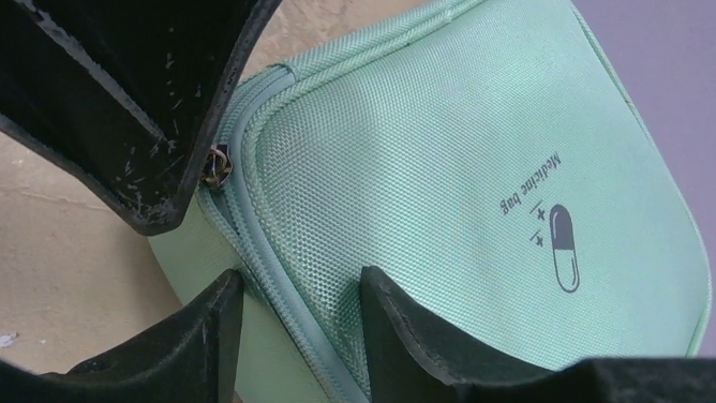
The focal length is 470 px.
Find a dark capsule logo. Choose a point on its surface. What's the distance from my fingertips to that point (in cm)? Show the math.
Where the fingertips would meet: at (300, 275), depth ≈ 15.0 cm
Dark capsule logo: at (560, 217), depth ≈ 21.1 cm
Forward = object depth − fingertip depth = 21.1 − 15.0 = 6.1 cm
Right of the fingertips ≈ 11.8 cm
Down from the fingertips ≈ -2.0 cm
Straight-line distance = √(forward² + right² + down²) = √(6.1² + 11.8² + (-2.0)²) = 13.4 cm
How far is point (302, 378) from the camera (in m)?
0.14
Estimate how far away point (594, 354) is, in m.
0.20
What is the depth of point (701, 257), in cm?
27.3
